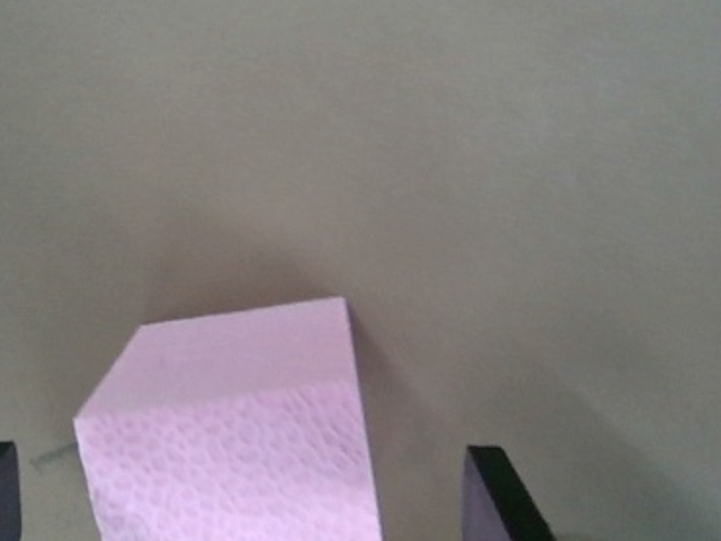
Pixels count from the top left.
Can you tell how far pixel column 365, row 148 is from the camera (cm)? 20.5 cm.
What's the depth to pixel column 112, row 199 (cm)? 20.4 cm.
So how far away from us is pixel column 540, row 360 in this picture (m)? 0.222 m.
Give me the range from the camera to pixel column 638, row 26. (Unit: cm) 20.0 cm.
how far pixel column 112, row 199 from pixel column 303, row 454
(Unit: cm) 9.3 cm.
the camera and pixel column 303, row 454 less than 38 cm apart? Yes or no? Yes.
